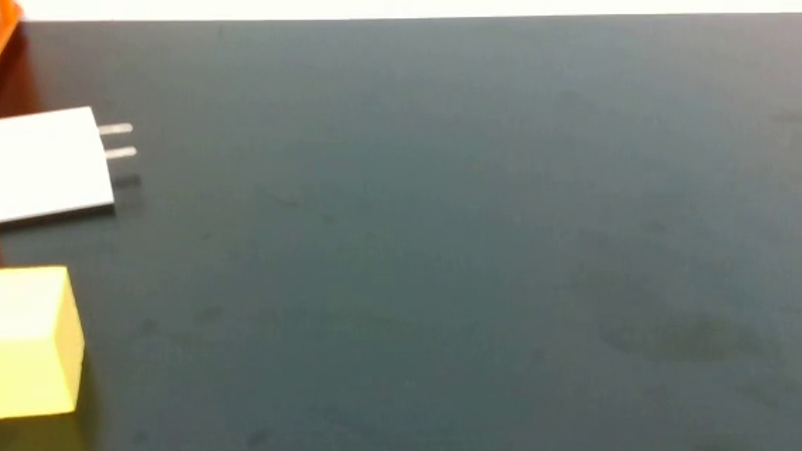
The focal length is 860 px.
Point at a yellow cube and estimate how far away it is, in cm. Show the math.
Pixel: (12, 344)
Endpoints: (6, 268), (14, 415)
Apparent span = sqrt((14 - 6)^2 + (415 - 268)^2) = 147 px
Real span: about 5.1 cm
Distance = focal length * real span / apparent span = 860 * 5.1 / 147 = 29.8 cm
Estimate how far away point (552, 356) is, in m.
0.329
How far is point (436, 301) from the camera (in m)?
0.353
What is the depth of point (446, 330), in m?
0.339
